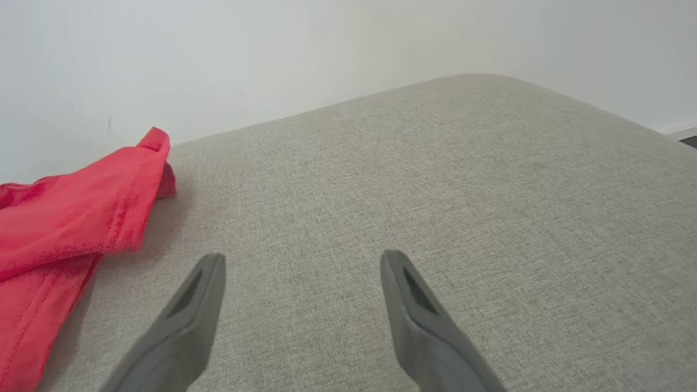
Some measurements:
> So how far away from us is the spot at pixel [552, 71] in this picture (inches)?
28.3 inches
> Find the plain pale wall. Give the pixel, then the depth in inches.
[206, 18], 21.2 inches
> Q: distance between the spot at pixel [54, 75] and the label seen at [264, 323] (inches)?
This image doesn't seem to have a label in it.
